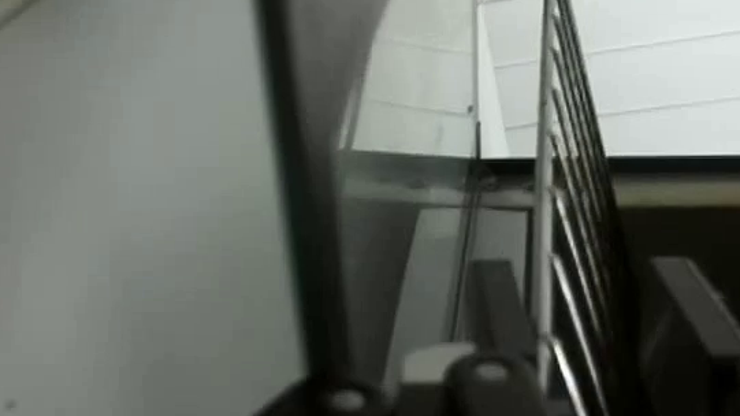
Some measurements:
(1) Is the spot at pixel (110, 33) or the lowered oven door at (312, 75) the nearer one? Reply in plain English.
Solution: the lowered oven door at (312, 75)
(2) From where the camera stands, is the spot at pixel (326, 279) or the spot at pixel (141, 93) closer? Reply in plain English.
Solution: The spot at pixel (326, 279) is nearer the lens.
(3) Which is the far one, the spot at pixel (51, 267) or the spot at pixel (178, 281)? Reply in plain English.
Solution: The spot at pixel (178, 281), I'd say.
(4) depth check: the spot at pixel (668, 203) vs the spot at pixel (339, 86), which is farther
Reply in plain English.
Solution: The spot at pixel (668, 203) lies farther out.
(5) Tell me how far it is between the lowered oven door at (312, 75) and the spot at pixel (668, 203). Reply in plain English.
Solution: Best guess: 12.2 inches.
(6) Measure the straight-line distance from the spot at pixel (326, 279) to the spot at pixel (178, 281). Reply in plain English.
Solution: Close to 3.4 inches.
(7) What is the direct line distance between the spot at pixel (110, 33) and the spot at pixel (51, 267)? Reply in plain English.
Solution: Around 2.0 inches, point to point.
